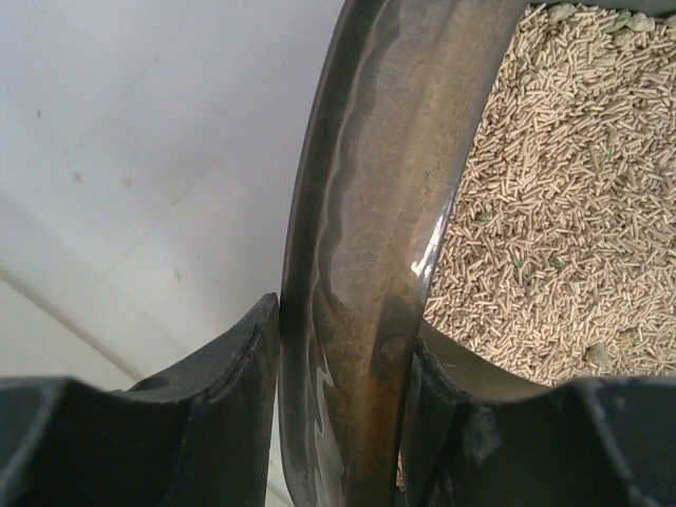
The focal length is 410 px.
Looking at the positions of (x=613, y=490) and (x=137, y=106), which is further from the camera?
(x=137, y=106)

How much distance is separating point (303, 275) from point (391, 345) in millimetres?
31

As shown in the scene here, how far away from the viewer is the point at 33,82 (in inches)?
6.96

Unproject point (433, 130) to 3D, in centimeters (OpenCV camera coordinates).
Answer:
(2.0, -2.6, 8.7)

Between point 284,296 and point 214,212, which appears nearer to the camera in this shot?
point 284,296

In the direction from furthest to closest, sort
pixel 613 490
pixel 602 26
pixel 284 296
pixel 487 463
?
pixel 602 26 → pixel 284 296 → pixel 487 463 → pixel 613 490

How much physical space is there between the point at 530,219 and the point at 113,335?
206mm

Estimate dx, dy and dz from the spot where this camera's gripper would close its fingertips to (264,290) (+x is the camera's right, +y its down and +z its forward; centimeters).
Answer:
(-3.5, -0.1, 5.0)

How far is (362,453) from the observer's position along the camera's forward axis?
10.8 centimetres

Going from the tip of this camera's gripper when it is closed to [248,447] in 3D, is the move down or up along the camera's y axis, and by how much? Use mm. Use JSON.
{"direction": "down", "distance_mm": 20}

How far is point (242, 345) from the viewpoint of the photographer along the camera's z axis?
3.80 inches

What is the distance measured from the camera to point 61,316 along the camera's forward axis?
7.88 inches

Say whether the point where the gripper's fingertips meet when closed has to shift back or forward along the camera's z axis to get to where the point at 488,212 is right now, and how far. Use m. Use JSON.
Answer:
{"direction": "forward", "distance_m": 0.031}

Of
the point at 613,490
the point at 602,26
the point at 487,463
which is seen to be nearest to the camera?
the point at 613,490

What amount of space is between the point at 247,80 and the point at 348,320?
0.418 ft

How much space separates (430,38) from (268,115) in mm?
114

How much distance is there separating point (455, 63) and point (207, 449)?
8.2cm

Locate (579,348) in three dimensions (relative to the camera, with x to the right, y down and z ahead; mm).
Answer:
(111, 43, 189)

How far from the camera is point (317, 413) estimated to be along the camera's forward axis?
116mm

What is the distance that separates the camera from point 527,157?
0.18m

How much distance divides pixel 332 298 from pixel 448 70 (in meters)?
0.06

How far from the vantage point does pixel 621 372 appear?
7.65 inches

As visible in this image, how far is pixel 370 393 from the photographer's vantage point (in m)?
0.10

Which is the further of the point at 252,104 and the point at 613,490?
the point at 252,104

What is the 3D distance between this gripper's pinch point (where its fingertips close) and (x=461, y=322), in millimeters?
65

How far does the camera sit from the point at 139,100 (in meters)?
0.18

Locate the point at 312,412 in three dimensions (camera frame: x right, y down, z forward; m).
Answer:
(-0.008, 0.046, 0.119)
